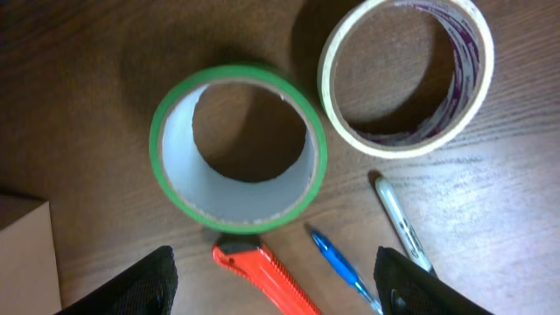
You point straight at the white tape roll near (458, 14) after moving 0.091 metres right and 0.078 metres up.
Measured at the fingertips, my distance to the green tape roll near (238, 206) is 0.078 metres.
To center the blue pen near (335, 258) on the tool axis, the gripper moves 0.043 metres right and 0.087 metres down.
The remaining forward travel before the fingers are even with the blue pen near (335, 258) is 0.091 metres.
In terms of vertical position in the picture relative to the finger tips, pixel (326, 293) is further down.
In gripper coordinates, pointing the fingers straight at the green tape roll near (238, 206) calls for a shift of 0.024 metres left and 0.026 metres down.
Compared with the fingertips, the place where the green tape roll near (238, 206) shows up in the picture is higher.
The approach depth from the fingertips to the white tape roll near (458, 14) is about 0.088 metres.
